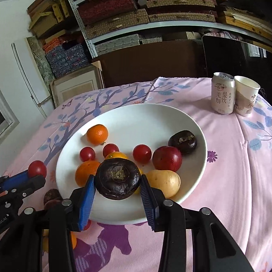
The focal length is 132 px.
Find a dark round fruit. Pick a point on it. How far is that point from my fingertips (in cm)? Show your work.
Where the fingertips would meet: at (119, 181), depth ≈ 12.9 cm
Dark round fruit: at (118, 179), depth ≈ 11.2 cm
Ahead = object depth − fingertip depth = 11.2 − 12.9 = -1.7 cm
Right of the fingertips ≈ -0.1 cm
Down from the fingertips ≈ -0.7 cm
Total distance = √(ahead² + right² + down²) = √((-1.7)² + (-0.1)² + (-0.7)²) = 1.8 cm
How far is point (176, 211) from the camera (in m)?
0.07
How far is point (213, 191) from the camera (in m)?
0.14
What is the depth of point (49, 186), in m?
0.24
